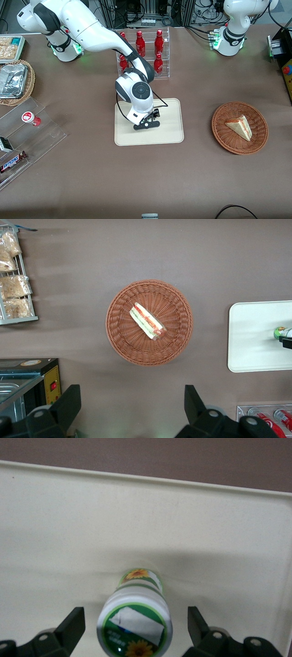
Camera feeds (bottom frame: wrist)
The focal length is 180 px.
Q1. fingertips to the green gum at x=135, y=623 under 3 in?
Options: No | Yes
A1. Yes

